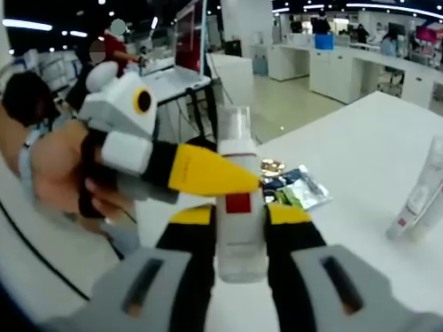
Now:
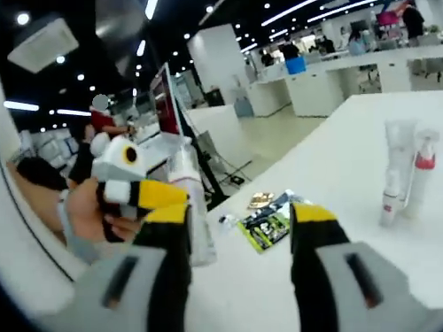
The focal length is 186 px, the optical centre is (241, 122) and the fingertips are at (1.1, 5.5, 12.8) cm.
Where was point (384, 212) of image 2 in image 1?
[396, 226]
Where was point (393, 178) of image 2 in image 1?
[422, 195]
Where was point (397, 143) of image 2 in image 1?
[437, 161]
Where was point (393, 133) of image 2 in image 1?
[437, 149]
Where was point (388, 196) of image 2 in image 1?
[409, 211]
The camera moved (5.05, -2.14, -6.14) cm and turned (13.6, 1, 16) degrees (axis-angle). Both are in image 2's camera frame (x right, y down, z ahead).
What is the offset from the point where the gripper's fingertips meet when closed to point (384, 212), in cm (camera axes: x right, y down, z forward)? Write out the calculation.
Same point in image 1: (396, 226)
Lens distortion: too large to triangulate
Depth ≈ 21.3 cm
Right of the camera ≈ 24.1 cm
Down from the camera ≈ 15.1 cm
Offset = (right, down, depth) - fingertips = (24.1, 15.1, 21.3) - (1.1, 5.5, 12.8) = (23.0, 9.6, 8.5) cm
If I closed now, would that point be between the fingertips? no
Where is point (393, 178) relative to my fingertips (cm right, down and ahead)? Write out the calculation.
Same point in image 1: (422, 195)
Lens distortion: too large to triangulate
Depth ≈ 19.7 cm
Right of the camera ≈ 22.7 cm
Down from the camera ≈ 8.3 cm
Offset = (right, down, depth) - fingertips = (22.7, 8.3, 19.7) - (1.1, 5.5, 12.8) = (21.6, 2.8, 6.9) cm
If I closed now, would that point be between the fingertips? no
